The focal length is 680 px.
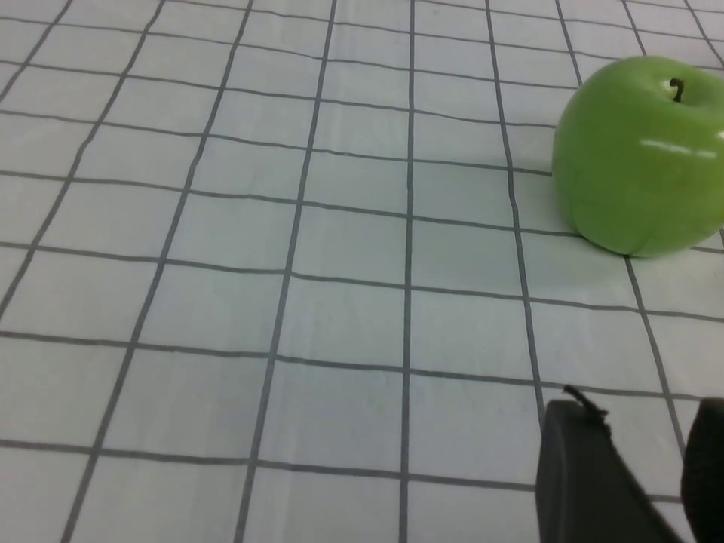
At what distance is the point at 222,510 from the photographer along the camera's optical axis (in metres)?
0.206

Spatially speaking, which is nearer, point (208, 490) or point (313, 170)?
point (208, 490)

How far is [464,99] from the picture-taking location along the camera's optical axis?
0.364 m

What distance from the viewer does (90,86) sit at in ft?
1.106

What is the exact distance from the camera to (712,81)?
0.875 feet

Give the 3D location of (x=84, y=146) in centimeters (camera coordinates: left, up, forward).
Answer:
(12.3, 5.5, 30.8)

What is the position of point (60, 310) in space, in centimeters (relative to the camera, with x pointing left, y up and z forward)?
(10.8, -1.4, 24.8)

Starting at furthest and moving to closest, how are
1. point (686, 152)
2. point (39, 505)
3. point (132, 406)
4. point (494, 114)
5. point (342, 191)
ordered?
point (494, 114) → point (342, 191) → point (686, 152) → point (132, 406) → point (39, 505)

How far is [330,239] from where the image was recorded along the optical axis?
28.5 centimetres

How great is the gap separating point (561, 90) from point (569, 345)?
0.586 feet

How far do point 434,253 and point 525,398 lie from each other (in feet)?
0.243

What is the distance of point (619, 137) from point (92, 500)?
0.717 ft

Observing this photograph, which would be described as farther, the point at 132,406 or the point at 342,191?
the point at 342,191

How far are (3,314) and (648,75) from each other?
255 millimetres

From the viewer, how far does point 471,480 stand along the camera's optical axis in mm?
219

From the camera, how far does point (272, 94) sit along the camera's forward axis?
0.348 m

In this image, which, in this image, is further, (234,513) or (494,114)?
(494,114)

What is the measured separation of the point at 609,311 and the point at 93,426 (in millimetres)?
197

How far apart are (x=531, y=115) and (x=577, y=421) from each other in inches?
11.19

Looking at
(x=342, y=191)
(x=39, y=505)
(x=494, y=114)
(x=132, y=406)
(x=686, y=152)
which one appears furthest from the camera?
(x=494, y=114)

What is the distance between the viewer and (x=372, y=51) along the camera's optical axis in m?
0.385

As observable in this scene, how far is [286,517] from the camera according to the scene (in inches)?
8.10

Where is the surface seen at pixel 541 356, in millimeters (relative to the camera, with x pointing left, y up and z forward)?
(-68, -32, 255)
